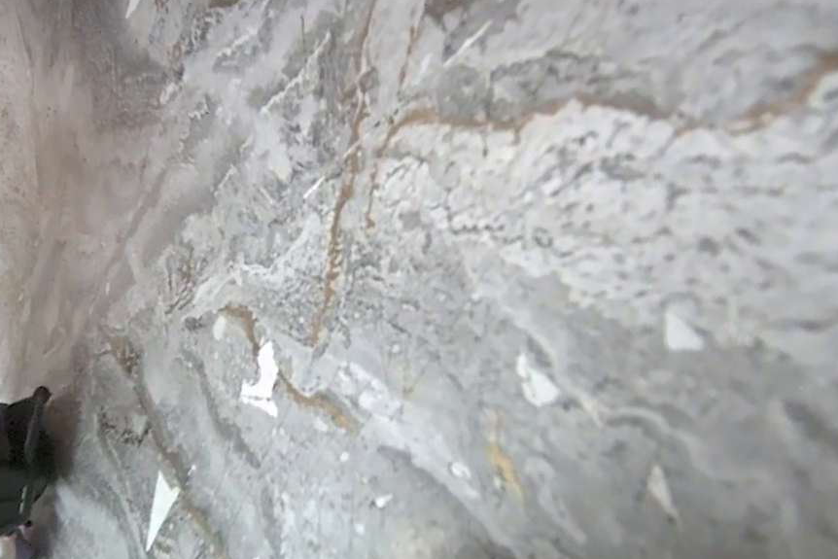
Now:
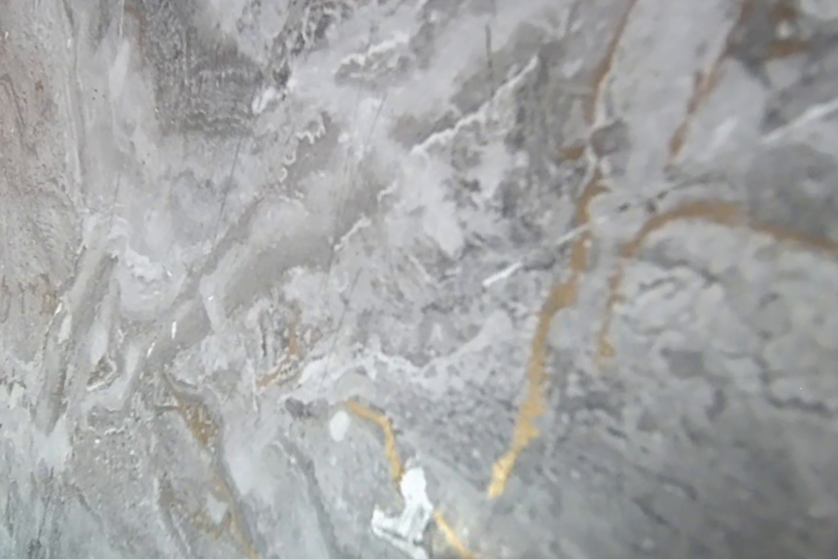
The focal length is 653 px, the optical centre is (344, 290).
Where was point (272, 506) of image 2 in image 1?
[177, 405]
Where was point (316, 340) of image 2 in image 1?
[204, 267]
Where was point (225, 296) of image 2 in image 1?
[142, 251]
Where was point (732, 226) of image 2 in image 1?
[431, 123]
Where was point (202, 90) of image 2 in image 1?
[126, 93]
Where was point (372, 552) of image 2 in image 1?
[242, 417]
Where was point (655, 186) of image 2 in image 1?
[392, 106]
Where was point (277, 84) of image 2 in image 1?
[176, 79]
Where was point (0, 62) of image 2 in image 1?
out of view
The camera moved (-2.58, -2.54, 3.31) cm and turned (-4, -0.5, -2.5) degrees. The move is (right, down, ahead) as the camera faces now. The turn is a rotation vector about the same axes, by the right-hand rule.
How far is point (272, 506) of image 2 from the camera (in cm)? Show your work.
Match in image 1: (177, 405)
Lens distortion: small, but non-square pixels can throw off triangulation
Depth by eye ≈ 12.5 cm
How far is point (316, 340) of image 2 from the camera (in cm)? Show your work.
Match in image 1: (204, 267)
Lens distortion: small
Without the rotation = (204, 267) rotated by (4, 0.5, 2.5) degrees = (211, 215)
Disparity in y = 215 − 340 = -125 px
Pixels from centre = 215 − 290 = -75 px
Depth = (focal length × move down − pixels from centre × move ahead) / disparity = (653 × (-2.54) − (-75) × 3.31) / (-125) = (-1658.62 − (-248.25)) / (-125) = -1410.37 / (-125) = 11.3 cm
